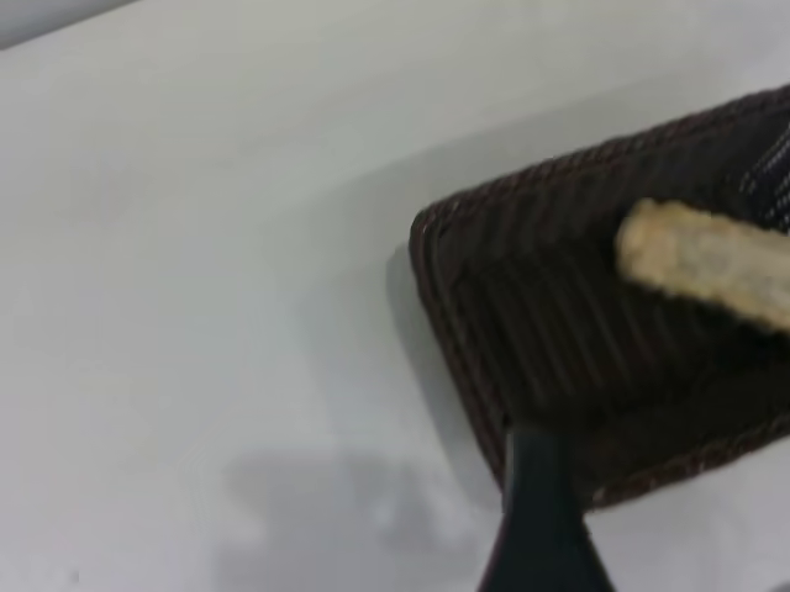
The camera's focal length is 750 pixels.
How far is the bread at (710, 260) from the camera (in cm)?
49.4
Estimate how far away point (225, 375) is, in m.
0.514
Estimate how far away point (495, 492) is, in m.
0.511
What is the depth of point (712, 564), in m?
0.512
